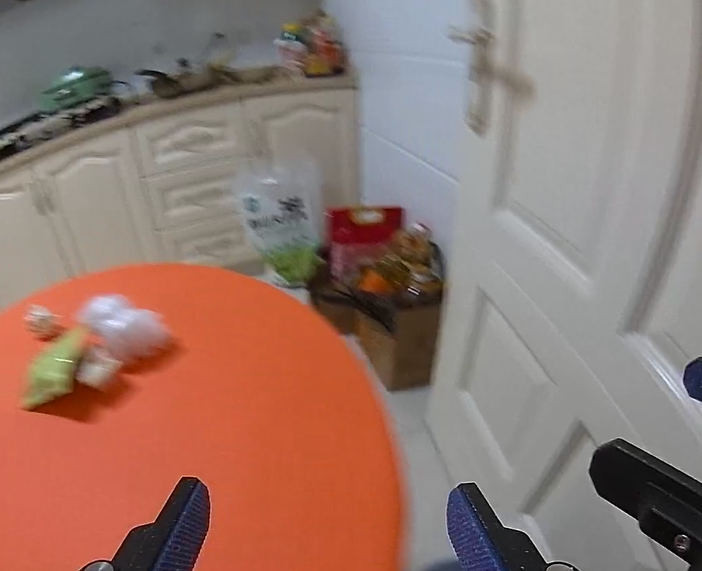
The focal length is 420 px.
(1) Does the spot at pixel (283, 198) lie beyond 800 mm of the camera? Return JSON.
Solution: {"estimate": true}
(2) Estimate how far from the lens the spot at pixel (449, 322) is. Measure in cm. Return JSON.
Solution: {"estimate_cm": 86.7}
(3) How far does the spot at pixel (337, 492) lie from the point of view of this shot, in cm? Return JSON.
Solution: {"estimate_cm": 21.4}
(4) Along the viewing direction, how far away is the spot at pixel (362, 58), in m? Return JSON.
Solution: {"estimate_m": 1.356}
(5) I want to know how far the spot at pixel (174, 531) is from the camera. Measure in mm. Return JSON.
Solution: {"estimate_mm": 76}
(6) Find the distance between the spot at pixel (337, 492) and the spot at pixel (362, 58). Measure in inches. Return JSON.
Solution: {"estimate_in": 57.6}
